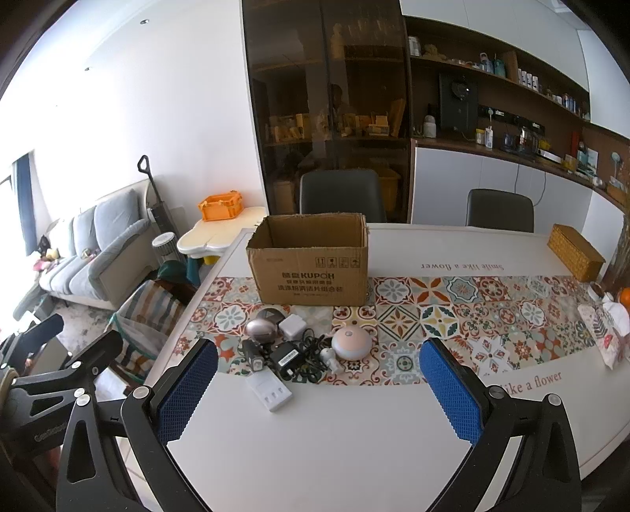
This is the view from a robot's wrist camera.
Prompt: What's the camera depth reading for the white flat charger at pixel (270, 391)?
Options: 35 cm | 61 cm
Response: 35 cm

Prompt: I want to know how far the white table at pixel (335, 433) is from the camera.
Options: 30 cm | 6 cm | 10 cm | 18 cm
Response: 30 cm

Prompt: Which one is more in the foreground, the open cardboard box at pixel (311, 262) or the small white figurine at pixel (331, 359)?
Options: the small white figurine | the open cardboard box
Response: the small white figurine

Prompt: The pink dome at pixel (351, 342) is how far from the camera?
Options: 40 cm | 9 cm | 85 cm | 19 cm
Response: 40 cm

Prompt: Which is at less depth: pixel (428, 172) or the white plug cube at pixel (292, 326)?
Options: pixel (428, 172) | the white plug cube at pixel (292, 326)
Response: the white plug cube at pixel (292, 326)

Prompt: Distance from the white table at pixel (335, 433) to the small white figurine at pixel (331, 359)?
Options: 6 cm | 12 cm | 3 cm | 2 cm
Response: 12 cm

